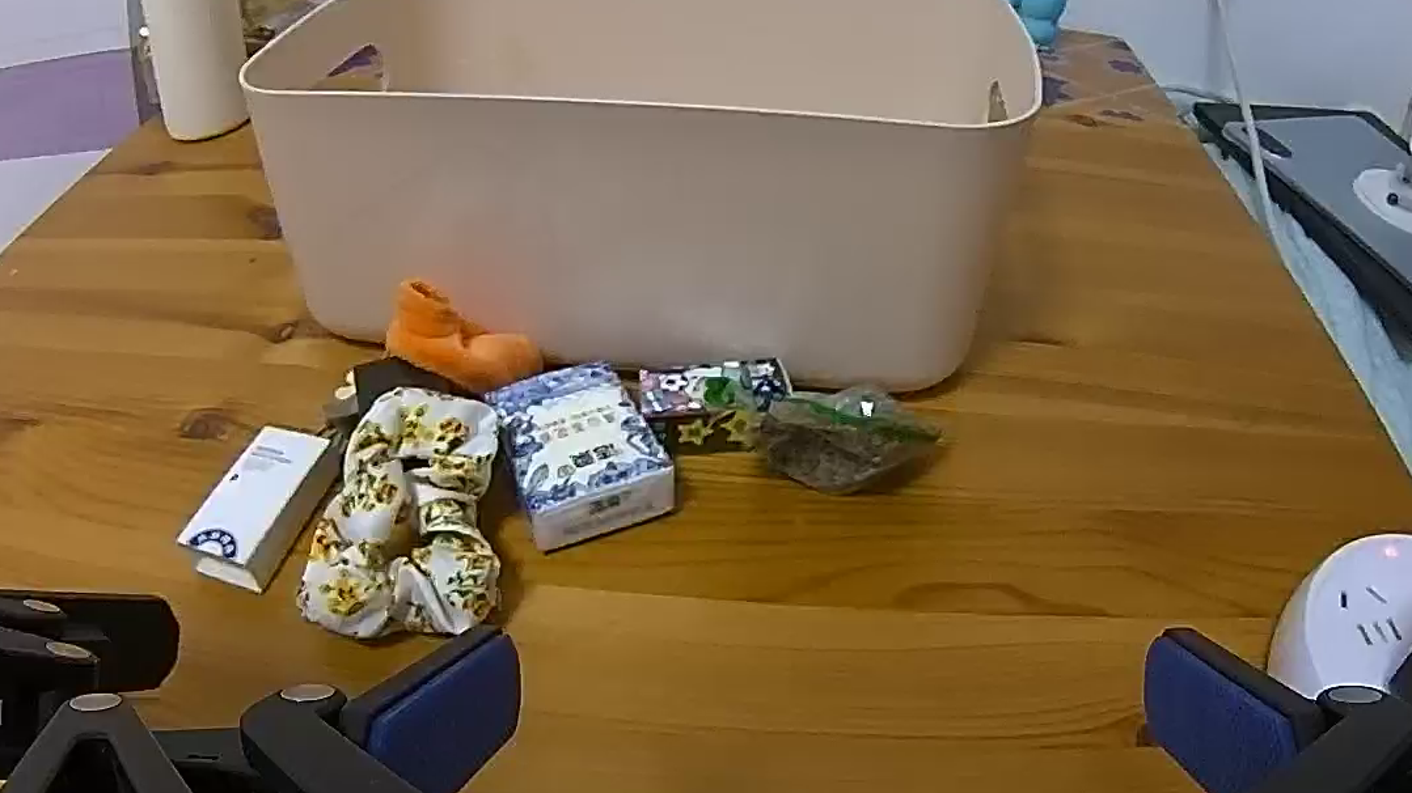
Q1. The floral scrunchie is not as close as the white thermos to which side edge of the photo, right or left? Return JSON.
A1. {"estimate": "left"}

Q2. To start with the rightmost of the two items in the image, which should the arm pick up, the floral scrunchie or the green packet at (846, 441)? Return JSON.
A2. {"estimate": "the green packet"}

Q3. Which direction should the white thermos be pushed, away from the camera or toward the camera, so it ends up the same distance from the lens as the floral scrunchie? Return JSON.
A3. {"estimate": "toward the camera"}

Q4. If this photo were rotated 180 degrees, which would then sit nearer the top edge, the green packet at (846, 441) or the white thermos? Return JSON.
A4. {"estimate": "the green packet"}

